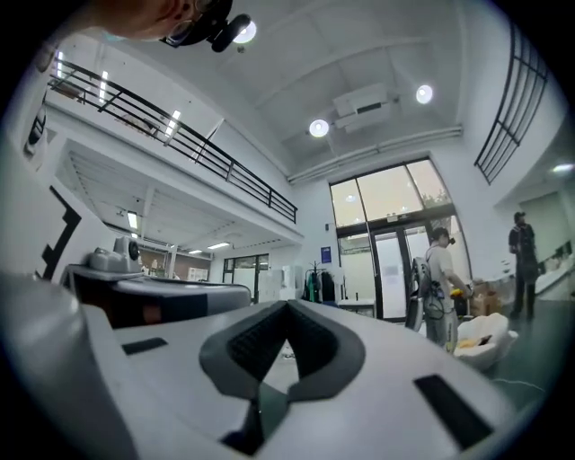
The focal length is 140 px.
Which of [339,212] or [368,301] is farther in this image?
[339,212]

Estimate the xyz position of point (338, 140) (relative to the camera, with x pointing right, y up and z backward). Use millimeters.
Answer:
(1581, 3005, -3776)

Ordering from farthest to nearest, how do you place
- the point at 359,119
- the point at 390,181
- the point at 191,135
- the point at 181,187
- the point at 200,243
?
the point at 200,243 > the point at 390,181 > the point at 359,119 > the point at 191,135 > the point at 181,187

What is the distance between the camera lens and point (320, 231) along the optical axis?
4.001 m

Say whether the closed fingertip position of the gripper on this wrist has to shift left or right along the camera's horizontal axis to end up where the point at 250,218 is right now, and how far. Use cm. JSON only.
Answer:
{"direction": "left", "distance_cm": 79.6}

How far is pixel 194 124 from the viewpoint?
2.828 metres

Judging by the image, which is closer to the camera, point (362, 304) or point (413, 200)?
point (362, 304)

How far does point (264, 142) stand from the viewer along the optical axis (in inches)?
144.58

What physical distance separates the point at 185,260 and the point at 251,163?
4.949 m

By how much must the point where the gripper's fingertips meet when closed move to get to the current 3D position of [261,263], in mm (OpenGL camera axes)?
(-1015, -1090, -4717)

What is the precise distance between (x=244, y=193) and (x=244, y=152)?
61.25 inches

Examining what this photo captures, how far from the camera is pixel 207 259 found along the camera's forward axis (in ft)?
19.064

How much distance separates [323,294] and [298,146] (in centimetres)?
479.3

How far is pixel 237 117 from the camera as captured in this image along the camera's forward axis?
286.0 centimetres

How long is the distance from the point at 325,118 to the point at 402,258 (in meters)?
4.557

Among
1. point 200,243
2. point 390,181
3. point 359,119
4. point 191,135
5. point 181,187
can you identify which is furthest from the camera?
point 200,243

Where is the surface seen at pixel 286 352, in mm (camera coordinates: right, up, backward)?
(-26, -855, -775)

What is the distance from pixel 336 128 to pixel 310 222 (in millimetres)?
3050

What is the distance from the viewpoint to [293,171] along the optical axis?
4.892m

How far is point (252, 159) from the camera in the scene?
3.392 metres

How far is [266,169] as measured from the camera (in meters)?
3.846

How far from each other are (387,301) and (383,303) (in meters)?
0.125

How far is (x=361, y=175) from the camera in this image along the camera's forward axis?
13.119 feet

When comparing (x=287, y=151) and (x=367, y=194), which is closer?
(x=367, y=194)

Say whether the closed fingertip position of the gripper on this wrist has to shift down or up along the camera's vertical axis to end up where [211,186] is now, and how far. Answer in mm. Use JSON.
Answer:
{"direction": "up", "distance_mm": 822}

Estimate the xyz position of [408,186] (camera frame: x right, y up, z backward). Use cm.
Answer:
(348.6, 136.0, -311.0)

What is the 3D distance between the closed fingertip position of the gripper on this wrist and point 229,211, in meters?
2.479
